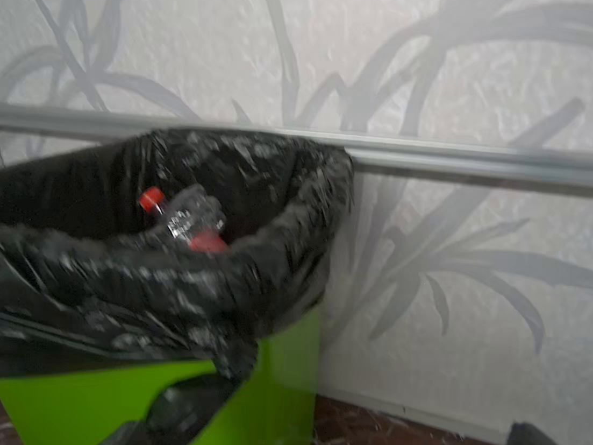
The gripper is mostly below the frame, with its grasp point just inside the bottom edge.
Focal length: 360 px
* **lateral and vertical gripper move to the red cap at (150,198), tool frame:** Left: 212 mm; down: 85 mm.
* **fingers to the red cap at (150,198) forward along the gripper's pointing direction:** 370 mm.
